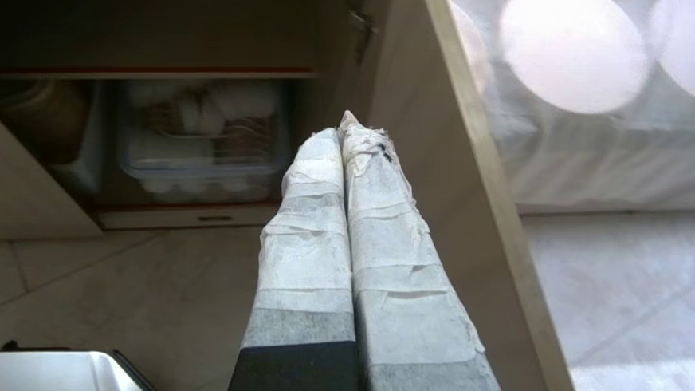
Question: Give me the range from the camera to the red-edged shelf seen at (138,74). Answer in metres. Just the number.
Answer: 0.698

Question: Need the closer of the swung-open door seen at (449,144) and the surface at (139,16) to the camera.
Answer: swung-open door seen at (449,144)

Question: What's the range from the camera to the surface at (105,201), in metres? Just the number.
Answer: 0.988

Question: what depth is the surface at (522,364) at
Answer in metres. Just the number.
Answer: 0.291

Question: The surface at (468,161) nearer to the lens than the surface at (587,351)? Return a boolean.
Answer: true

